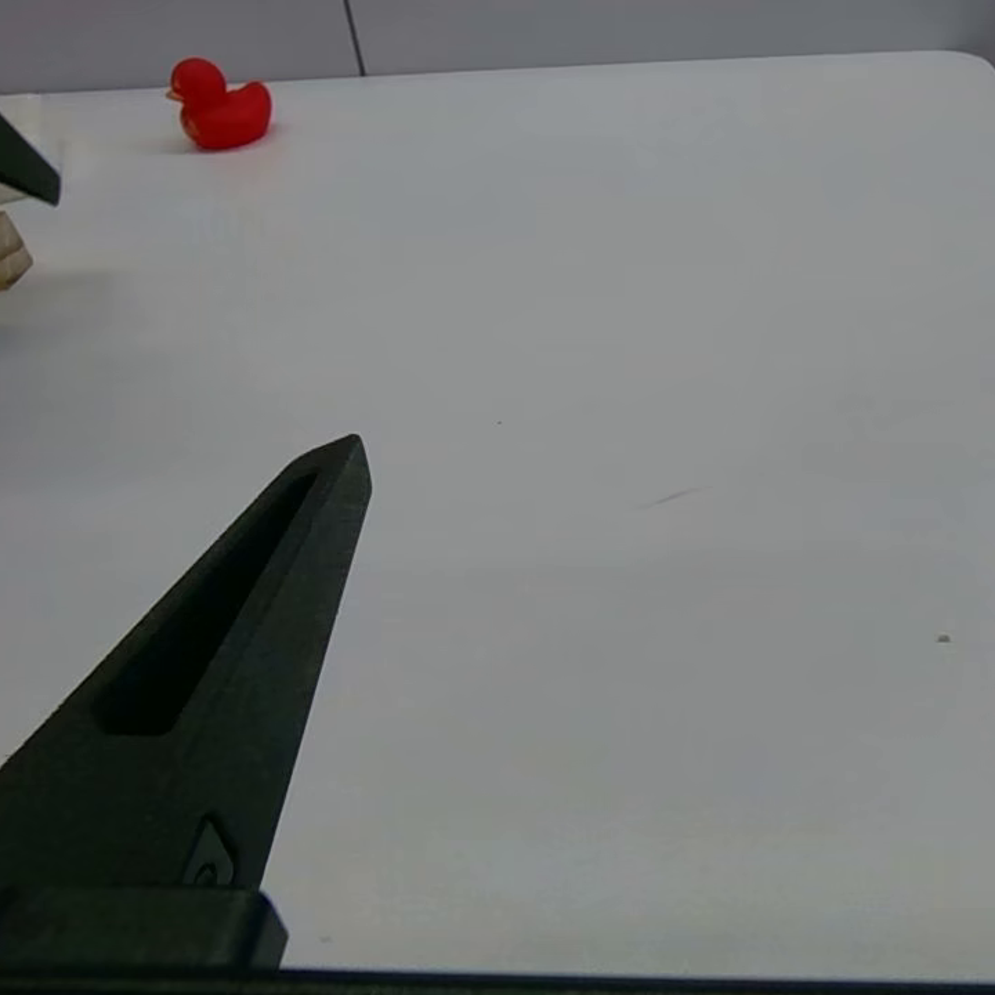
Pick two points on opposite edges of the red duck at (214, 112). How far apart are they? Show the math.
Physical size: about 4.6 cm
Edge pixels: (199, 149), (227, 83)
Size in the image = sqrt((227 - 199)^2 + (149 - 83)^2) = 72 px
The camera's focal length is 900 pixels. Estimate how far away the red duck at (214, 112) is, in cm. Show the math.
Depth = focal length * physical size / size in the image = 900 * 4.6 / 72 = 57.5 cm
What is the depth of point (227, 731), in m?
0.09
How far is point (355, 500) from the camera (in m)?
0.13
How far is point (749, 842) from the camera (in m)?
0.24
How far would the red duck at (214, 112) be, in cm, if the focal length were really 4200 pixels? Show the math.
Depth = focal length * physical size / size in the image = 4200 * 4.6 / 72 = 268.3 cm
